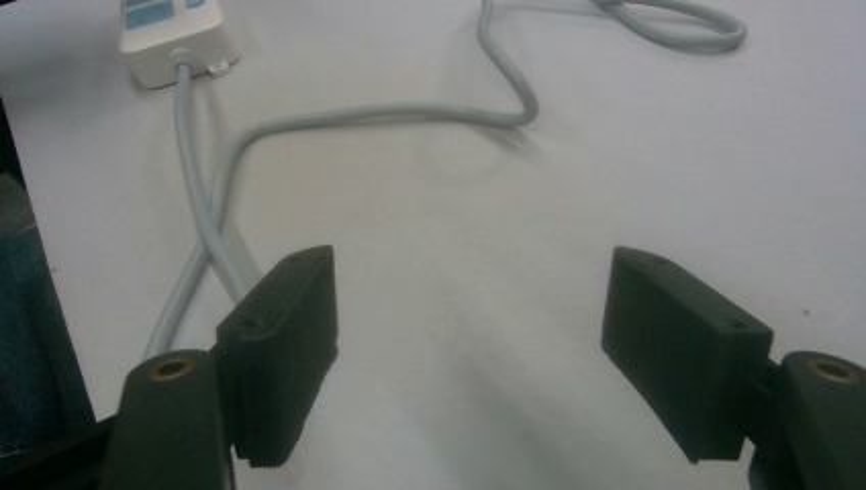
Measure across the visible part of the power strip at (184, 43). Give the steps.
True size ~ 7.1 cm
Endpoints: (121, 43), (235, 43)
Size in pixels = 235 - 121 = 114 px
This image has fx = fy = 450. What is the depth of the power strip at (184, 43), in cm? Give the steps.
Depth = focal length * true size / size in pixels = 450 * 7.1 / 114 = 28.0 cm
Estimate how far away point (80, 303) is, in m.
0.20
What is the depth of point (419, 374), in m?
0.16
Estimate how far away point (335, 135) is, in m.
0.25
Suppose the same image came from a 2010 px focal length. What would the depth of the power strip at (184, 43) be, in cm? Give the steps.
Depth = focal length * true size / size in pixels = 2010 * 7.1 / 114 = 125.2 cm
